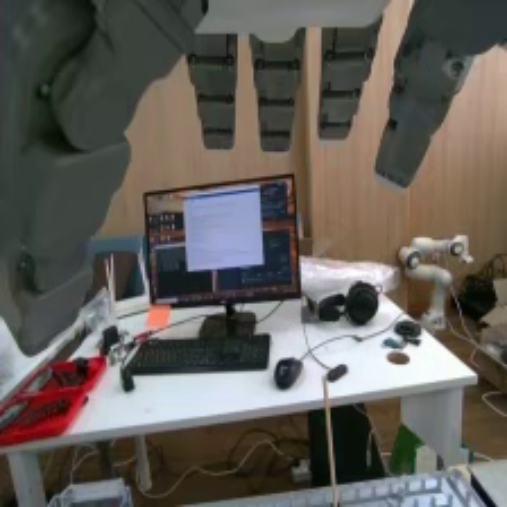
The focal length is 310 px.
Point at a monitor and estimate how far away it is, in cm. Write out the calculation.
Pixel: (227, 245)
Opposite edges: (150, 256), (296, 246)
Size in the image = √((296 − 150)² + (256 − 246)²) = 146 px
Physical size ≈ 50.9 cm
Depth = focal length × physical size / size in the image = 310 × 50.9 / 146 = 108.1 cm
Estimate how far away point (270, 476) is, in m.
1.47
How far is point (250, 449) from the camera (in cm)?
162.2
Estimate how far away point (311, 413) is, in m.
1.10
